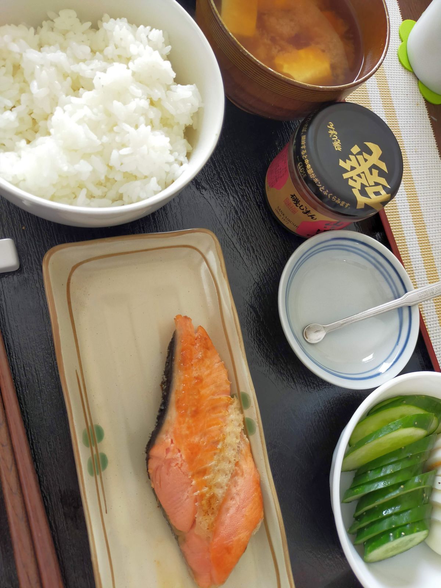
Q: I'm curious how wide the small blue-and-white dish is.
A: 0.097 meters
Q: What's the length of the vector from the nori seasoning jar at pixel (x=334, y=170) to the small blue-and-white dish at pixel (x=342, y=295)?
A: 0.087 meters
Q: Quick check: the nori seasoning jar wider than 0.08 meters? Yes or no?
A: no
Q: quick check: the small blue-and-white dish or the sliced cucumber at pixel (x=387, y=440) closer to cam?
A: the sliced cucumber
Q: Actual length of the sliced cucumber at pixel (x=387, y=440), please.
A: 0.054 meters
